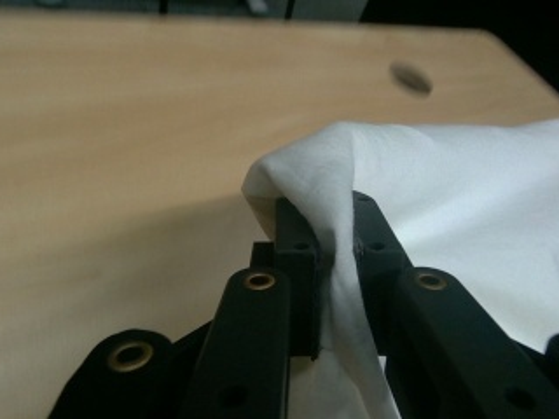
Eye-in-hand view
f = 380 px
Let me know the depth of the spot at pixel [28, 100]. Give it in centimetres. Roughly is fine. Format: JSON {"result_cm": 22}
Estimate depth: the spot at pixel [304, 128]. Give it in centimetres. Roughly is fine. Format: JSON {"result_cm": 28}
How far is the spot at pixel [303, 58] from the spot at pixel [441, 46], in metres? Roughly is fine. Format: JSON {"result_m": 0.21}
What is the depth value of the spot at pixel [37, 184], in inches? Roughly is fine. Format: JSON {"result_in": 8}
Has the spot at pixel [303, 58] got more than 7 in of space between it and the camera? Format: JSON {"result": true}
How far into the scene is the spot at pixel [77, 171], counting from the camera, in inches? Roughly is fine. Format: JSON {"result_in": 8}
